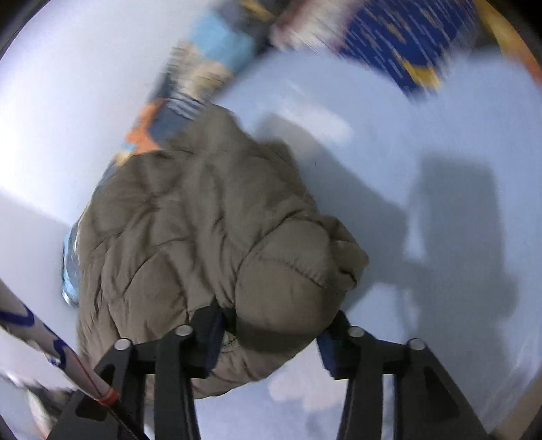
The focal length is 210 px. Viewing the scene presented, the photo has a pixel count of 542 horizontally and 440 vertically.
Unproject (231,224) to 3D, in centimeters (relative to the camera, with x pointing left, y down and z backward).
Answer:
(2.8, 0.3, -15.2)

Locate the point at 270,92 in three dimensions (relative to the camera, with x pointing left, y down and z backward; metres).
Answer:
(0.000, -0.260, -0.380)

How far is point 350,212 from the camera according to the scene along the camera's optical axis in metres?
0.187

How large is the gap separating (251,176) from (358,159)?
0.119 meters

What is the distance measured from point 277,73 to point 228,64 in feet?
0.583

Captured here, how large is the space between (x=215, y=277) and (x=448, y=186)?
0.213 meters

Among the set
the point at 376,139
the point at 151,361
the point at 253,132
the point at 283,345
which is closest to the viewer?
the point at 151,361

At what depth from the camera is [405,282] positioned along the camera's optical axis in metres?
0.135

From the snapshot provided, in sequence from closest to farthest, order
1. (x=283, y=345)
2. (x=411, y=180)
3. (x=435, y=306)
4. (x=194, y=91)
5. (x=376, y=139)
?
1. (x=283, y=345)
2. (x=435, y=306)
3. (x=411, y=180)
4. (x=376, y=139)
5. (x=194, y=91)

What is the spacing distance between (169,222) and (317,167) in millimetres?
167

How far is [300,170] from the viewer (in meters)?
0.243

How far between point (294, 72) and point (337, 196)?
342 mm

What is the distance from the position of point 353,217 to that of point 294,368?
0.478 feet

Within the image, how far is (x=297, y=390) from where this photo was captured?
14.4 cm

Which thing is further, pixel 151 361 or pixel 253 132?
pixel 253 132

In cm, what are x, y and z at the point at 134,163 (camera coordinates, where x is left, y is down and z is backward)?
(18.9, -8.2, -24.7)

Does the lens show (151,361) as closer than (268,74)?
Yes

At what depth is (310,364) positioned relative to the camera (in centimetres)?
14.9

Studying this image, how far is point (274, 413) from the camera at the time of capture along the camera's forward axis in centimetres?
14.3

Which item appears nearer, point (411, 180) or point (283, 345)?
point (283, 345)

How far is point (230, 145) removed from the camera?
7.64 inches

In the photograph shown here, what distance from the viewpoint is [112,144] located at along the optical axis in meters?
0.871

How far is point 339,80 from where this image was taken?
28.8 cm
